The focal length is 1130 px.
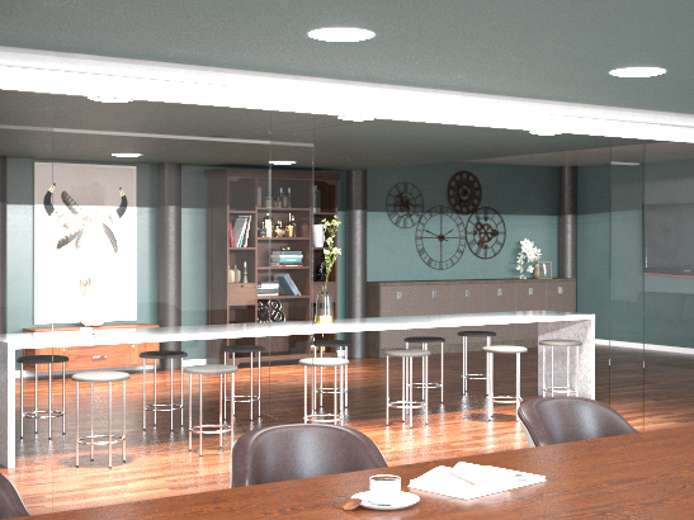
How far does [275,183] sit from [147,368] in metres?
1.05

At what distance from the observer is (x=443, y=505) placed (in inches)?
93.8

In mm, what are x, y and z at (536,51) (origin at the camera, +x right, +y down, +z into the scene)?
(761, -840, 4505)

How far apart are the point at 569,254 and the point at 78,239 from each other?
396 inches

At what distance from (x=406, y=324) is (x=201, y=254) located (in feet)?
9.74

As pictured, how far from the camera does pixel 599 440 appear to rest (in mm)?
3152

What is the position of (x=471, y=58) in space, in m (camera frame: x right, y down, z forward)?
(0.52, -0.84, 4.70)

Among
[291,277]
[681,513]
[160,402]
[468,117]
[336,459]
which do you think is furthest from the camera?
[468,117]

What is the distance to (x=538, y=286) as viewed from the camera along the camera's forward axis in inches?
532

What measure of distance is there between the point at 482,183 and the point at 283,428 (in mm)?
10713

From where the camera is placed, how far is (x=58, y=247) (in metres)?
4.72

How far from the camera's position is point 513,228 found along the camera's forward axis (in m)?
13.8

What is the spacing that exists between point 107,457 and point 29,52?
1.72 meters

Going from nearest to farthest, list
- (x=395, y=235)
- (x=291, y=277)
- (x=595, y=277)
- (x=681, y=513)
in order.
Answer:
(x=681, y=513), (x=291, y=277), (x=395, y=235), (x=595, y=277)

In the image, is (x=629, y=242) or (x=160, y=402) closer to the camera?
(x=160, y=402)

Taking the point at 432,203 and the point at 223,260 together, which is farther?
the point at 432,203

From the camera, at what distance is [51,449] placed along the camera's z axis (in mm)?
4713

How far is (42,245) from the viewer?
468 cm

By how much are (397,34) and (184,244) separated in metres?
1.47

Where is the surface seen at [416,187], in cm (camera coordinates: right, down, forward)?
(81, -84, 1300)

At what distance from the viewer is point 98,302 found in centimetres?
481

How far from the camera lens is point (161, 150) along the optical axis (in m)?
4.96

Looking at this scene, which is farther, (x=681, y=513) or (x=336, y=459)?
(x=336, y=459)
